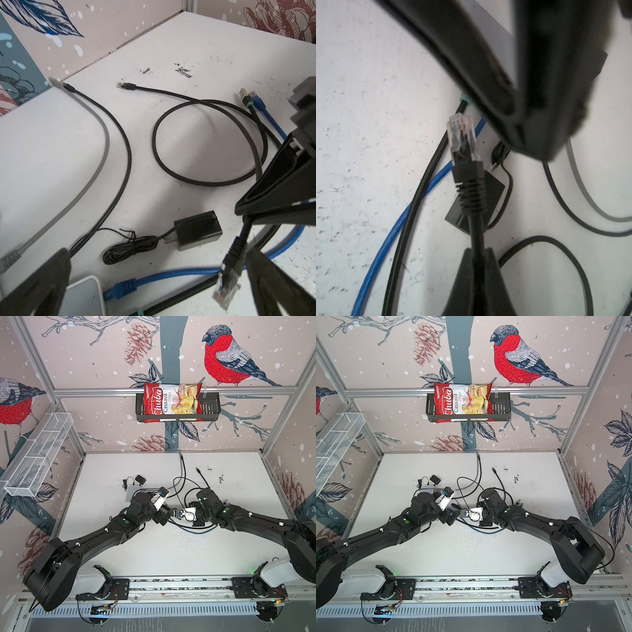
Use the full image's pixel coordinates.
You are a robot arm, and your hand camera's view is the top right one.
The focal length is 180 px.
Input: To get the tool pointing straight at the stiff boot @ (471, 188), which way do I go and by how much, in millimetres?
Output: Left: 2 mm and up: 40 mm.
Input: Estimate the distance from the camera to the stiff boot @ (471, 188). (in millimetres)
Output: About 79 mm.
